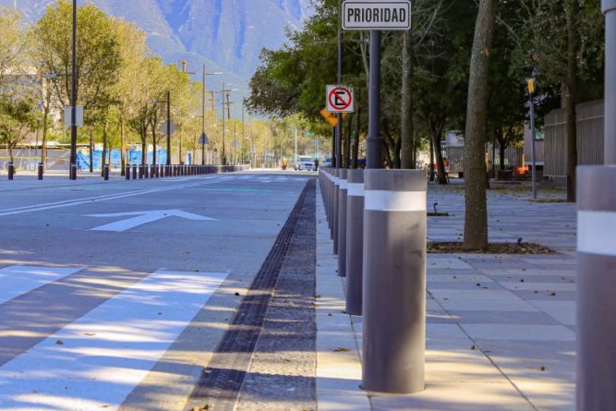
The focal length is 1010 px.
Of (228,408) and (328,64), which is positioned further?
(328,64)

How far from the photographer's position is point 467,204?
1307 centimetres

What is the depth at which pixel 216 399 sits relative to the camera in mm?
4829

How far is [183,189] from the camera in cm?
3315

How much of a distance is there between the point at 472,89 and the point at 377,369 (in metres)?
8.61

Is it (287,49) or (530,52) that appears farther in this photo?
(287,49)

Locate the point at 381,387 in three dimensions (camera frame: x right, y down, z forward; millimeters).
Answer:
(360, 889, 4995)

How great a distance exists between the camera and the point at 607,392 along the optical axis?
2429 millimetres

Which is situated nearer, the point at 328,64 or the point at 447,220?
the point at 447,220

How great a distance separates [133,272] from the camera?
31.2 feet

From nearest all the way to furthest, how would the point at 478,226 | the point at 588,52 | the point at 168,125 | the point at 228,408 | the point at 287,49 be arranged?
1. the point at 228,408
2. the point at 478,226
3. the point at 588,52
4. the point at 287,49
5. the point at 168,125

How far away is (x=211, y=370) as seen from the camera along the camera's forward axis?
546 centimetres

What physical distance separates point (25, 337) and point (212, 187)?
30.3 m

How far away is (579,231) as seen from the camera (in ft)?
8.20

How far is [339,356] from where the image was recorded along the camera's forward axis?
587cm

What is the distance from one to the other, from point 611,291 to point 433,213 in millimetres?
19124

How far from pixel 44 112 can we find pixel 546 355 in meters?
63.7

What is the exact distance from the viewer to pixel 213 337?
6.46 metres

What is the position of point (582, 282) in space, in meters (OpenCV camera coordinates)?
(0.66, 0.18, 2.49)

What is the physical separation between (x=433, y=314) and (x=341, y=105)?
1811 centimetres

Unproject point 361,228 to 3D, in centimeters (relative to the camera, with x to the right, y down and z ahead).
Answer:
(44, 19, 831)

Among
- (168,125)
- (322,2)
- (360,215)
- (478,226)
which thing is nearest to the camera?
(360,215)

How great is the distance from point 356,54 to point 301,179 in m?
23.4
